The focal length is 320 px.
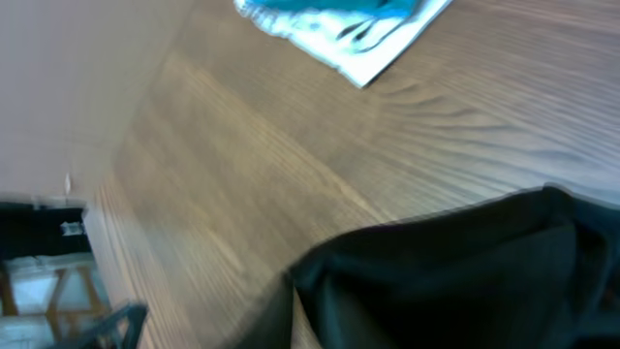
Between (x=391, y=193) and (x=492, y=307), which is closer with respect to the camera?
(x=492, y=307)

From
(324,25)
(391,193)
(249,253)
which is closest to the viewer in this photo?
(391,193)

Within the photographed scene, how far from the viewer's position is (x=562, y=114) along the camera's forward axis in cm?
23.9

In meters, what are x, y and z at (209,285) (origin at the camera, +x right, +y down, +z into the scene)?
(-0.129, 0.148, 0.415)

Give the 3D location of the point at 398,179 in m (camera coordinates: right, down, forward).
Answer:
(0.088, 0.006, 0.301)

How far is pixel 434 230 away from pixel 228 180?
28.5 centimetres

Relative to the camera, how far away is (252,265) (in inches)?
15.01

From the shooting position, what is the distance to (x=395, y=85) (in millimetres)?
326

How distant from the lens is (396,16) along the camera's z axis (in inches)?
12.36

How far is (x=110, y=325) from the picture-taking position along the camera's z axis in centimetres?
21.5

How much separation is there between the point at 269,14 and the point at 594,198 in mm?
397

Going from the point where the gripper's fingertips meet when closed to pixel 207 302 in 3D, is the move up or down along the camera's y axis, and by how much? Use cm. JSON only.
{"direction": "down", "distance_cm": 13.5}

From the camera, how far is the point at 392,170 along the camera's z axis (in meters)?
0.307

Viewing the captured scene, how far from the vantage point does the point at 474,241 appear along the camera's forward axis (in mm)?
237

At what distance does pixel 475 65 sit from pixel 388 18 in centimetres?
9.8

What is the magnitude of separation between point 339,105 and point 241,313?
0.890ft

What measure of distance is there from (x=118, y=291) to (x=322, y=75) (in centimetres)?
49.7

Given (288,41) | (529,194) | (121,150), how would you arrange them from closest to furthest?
(529,194)
(288,41)
(121,150)

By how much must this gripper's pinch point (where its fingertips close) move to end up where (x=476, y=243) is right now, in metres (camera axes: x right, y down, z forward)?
(0.128, 0.018, 0.141)

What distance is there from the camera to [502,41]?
0.276 m

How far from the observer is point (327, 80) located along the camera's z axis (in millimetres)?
378

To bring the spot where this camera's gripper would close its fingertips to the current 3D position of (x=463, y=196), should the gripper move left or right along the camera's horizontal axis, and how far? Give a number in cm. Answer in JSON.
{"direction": "right", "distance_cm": 13.3}

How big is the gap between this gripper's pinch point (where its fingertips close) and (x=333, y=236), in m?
0.237

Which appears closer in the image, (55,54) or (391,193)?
(391,193)

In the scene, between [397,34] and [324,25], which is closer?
[397,34]

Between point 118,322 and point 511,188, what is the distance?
0.311 m

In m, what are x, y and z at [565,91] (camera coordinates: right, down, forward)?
(0.200, -0.064, 0.242)
